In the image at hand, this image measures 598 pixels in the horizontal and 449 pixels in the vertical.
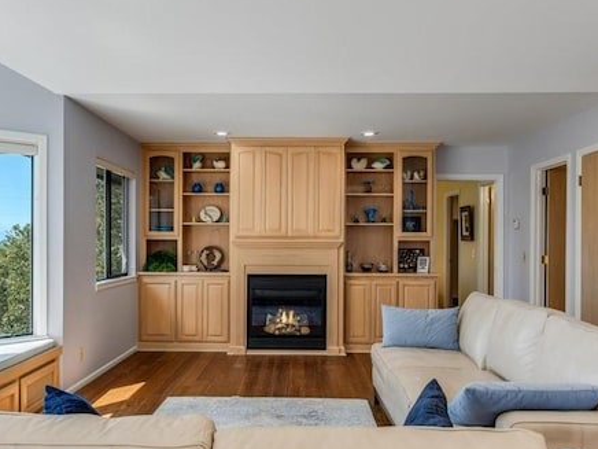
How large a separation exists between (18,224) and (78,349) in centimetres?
116

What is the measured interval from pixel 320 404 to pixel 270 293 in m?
1.78

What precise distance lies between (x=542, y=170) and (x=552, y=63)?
192 cm

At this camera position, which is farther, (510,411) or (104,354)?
(104,354)

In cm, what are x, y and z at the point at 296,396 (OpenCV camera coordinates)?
(-2, 144, 365)

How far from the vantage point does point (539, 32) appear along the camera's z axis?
117 inches

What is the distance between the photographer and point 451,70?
332cm

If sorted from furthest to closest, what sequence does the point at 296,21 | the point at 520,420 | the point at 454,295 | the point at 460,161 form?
the point at 454,295, the point at 460,161, the point at 296,21, the point at 520,420

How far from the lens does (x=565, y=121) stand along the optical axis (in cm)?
441

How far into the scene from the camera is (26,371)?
3.00 meters

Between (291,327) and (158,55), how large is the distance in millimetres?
3170

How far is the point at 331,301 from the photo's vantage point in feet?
16.5

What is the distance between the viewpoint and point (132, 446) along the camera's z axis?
97 centimetres

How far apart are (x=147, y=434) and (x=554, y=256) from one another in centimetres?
487

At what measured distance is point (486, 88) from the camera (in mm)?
3508

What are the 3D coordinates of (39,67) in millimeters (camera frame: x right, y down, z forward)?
(-1917, -1147, 3255)

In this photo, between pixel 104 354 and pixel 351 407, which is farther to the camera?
pixel 104 354

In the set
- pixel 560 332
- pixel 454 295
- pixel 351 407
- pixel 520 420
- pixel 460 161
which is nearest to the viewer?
pixel 520 420

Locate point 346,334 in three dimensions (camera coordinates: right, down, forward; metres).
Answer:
(0.54, 1.28, 5.12)

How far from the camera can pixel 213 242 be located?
557cm

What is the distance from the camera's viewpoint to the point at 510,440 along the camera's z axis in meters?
1.03

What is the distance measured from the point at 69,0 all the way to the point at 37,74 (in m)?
0.87

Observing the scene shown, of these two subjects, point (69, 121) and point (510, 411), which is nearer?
point (510, 411)
